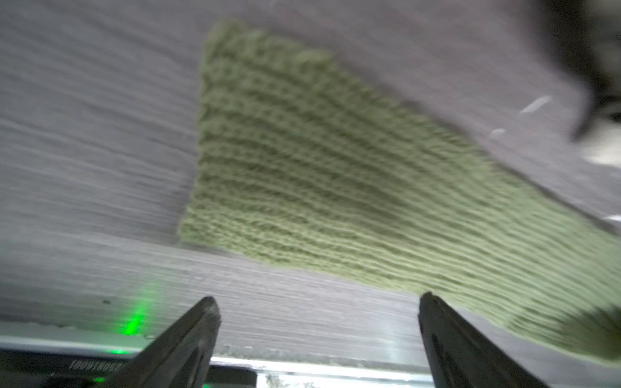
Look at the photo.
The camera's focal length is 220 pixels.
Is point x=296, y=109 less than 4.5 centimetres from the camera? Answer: No
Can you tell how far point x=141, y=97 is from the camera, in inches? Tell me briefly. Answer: The distance between the lens and point x=141, y=97 is 3.0 inches.
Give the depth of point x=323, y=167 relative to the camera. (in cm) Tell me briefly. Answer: The distance between the lens and point x=323, y=167 is 9.6 centimetres.
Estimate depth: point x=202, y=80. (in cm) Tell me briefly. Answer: Point x=202, y=80 sits 7.6 centimetres from the camera.
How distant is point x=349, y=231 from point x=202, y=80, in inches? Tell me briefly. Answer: The actual distance between point x=202, y=80 and point x=349, y=231 is close to 3.5 inches.
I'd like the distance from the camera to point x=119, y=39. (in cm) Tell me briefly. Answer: Point x=119, y=39 is at a depth of 6.8 centimetres.
